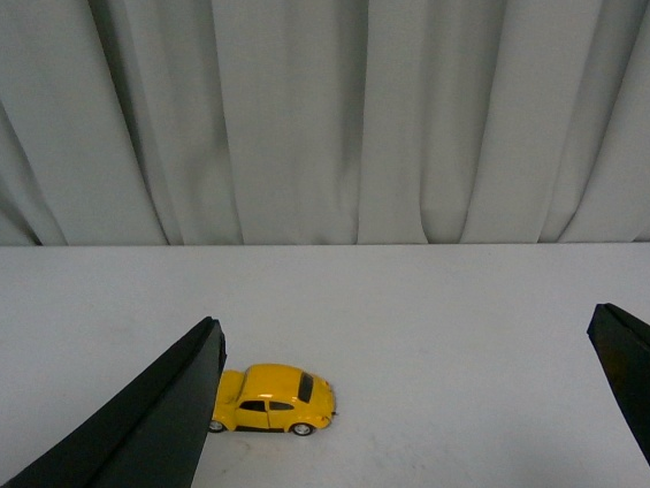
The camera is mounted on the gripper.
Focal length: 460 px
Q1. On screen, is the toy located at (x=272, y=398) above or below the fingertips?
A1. The toy located at (x=272, y=398) appears below the fingertips in the picture.

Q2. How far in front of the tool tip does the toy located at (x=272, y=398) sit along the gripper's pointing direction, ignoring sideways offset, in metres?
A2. That'd be 0.156 metres.

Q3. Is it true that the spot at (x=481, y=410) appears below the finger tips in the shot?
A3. Yes.

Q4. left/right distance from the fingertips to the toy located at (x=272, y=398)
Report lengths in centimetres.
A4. About 6.8 centimetres left.

